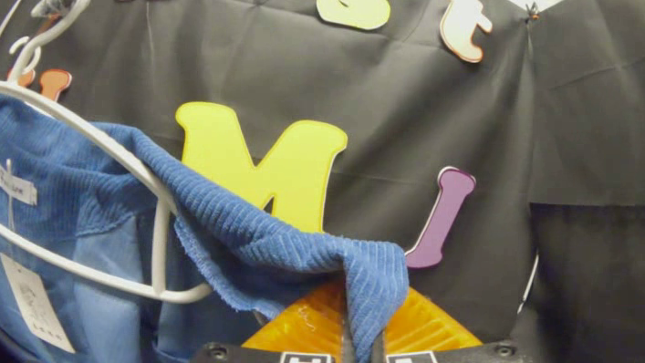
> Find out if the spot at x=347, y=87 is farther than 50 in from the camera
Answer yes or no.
No
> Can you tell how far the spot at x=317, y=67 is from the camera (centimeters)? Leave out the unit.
56.5
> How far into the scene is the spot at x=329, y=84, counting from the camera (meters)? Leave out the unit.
0.572
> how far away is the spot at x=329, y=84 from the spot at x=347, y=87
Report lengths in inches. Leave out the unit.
1.5
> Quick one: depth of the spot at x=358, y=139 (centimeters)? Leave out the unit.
58.2
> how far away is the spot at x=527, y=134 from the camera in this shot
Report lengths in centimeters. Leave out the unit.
70.3
